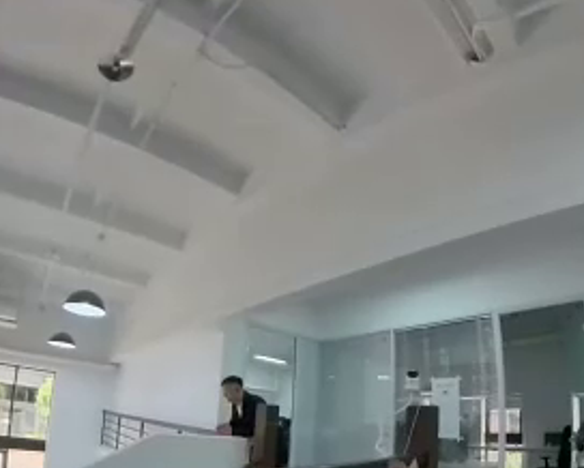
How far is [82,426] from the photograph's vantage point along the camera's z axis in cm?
465.4

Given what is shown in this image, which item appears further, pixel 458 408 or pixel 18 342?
pixel 18 342

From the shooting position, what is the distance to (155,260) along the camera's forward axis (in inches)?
201.63

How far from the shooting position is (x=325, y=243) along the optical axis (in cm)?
260.3

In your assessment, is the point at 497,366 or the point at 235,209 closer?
the point at 497,366

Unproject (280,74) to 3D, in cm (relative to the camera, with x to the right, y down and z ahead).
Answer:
(-7.7, -125.7, 262.2)

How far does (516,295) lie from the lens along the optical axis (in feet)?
10.14

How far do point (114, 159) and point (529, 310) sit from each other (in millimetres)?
4771

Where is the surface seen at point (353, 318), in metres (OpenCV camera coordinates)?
(0.799, 1.052, 4.051)

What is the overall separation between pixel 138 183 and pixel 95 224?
39.20 inches

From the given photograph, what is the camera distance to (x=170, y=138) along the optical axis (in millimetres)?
3456

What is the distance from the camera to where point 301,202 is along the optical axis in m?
3.06

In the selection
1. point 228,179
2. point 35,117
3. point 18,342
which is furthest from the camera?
point 18,342

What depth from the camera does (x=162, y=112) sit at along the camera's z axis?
124.08 inches

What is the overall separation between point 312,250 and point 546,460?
5301 millimetres

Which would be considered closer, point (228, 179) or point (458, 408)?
point (458, 408)

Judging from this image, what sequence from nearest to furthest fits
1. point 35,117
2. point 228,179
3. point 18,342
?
point 35,117, point 228,179, point 18,342

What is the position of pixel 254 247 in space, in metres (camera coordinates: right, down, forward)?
(-0.379, 0.134, 3.342)

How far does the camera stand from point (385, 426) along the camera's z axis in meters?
3.39

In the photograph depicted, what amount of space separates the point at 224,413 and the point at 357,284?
2.04 m

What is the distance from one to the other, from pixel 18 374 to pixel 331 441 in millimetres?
5788

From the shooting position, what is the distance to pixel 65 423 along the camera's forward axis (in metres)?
4.50

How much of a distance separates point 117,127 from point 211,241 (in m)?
1.72
